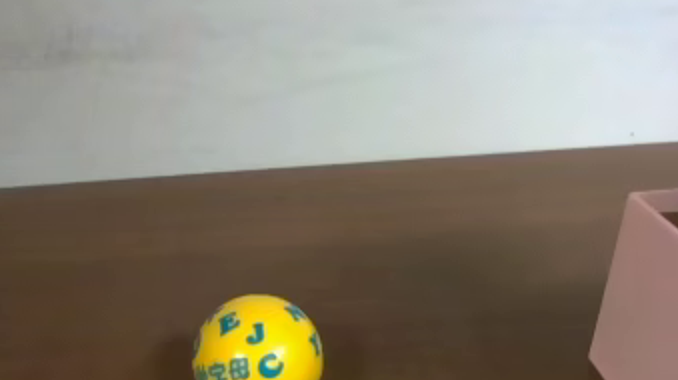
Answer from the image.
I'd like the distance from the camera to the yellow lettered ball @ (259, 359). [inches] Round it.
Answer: around 12 inches
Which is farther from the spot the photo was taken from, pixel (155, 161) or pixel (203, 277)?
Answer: pixel (155, 161)
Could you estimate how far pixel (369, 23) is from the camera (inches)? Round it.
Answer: around 23 inches
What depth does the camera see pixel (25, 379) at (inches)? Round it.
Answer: around 14 inches
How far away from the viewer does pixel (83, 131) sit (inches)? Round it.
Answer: around 23 inches
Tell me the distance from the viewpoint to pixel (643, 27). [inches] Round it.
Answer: around 25 inches
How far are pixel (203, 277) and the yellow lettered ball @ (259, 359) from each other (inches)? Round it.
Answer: around 7 inches
